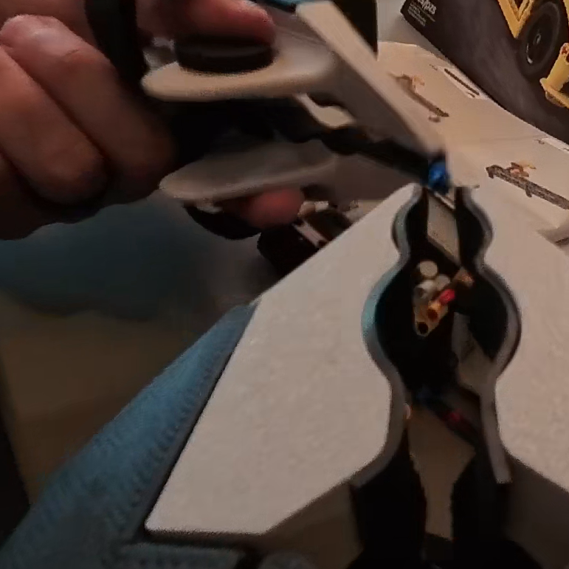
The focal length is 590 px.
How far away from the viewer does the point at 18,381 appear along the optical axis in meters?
0.210

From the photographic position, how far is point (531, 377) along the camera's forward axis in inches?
3.02

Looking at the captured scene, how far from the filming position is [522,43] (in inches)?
20.15

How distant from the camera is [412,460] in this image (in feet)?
0.744

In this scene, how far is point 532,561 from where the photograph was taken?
7.44 inches

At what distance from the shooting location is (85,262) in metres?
0.251
